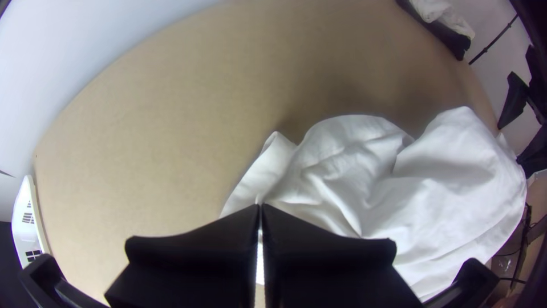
At what distance from the camera does the point at x=134, y=104 appear?

8.9 in

From where this photo was taken, how far away is the point at x=199, y=205?

7.9 in

How far apart are the point at x=238, y=199 and the point at x=390, y=154 in real space, point to point?

6.9 in

Between the point at x=323, y=7 and the point at x=167, y=210, what's closest to the camera?

the point at x=167, y=210

From the camera, how far is the point at x=390, y=154?

7.6 in

How far does the point at x=199, y=205 sit from the point at x=211, y=126?

3.7 in

Estimate the distance from the camera to the point at x=211, y=126.

8.8 in

